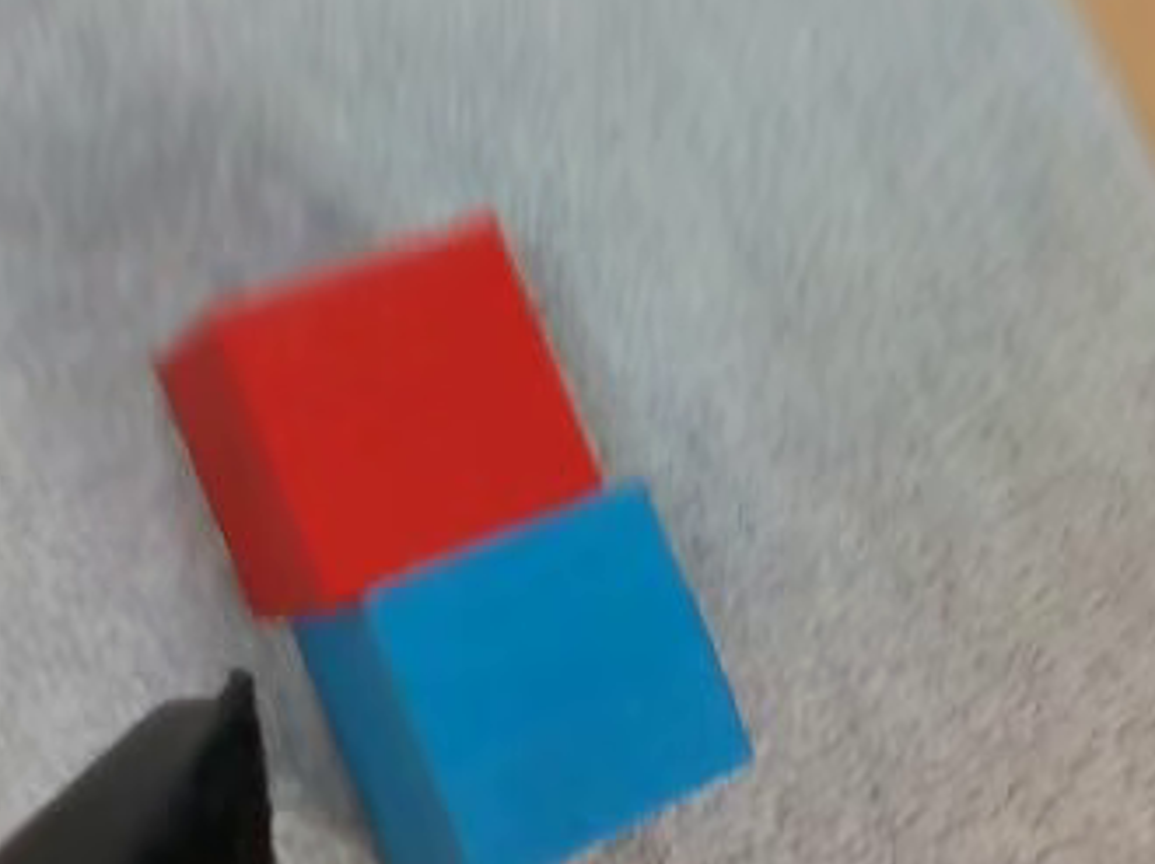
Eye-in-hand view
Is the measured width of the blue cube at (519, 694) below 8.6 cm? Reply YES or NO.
YES

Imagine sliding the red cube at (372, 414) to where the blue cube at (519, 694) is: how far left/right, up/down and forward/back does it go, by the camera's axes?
1.8 cm right / 3.4 cm down / 0.1 cm back

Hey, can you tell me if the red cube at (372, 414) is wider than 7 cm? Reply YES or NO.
NO

